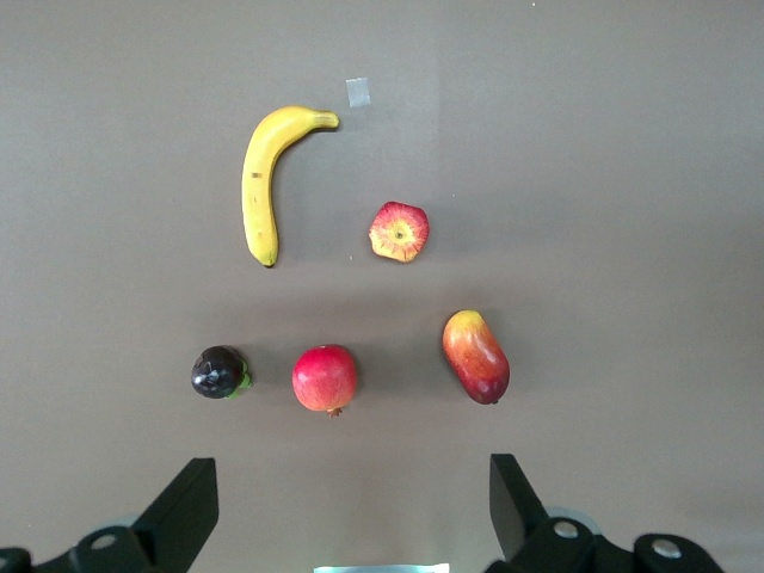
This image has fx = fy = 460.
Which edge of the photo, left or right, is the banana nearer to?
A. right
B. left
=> B
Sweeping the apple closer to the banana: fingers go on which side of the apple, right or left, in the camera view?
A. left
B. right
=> B
